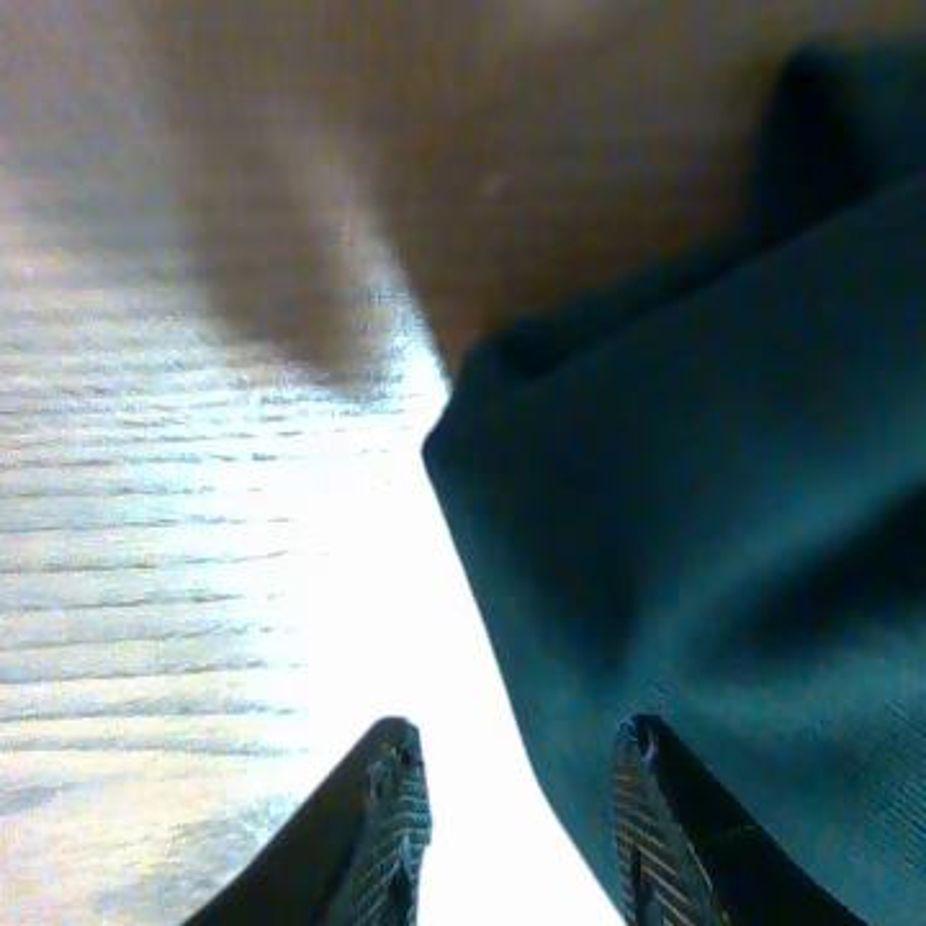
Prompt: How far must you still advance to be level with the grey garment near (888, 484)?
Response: 1.5 cm

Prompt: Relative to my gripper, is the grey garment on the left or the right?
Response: Right

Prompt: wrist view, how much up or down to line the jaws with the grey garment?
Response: Up 2.7 cm

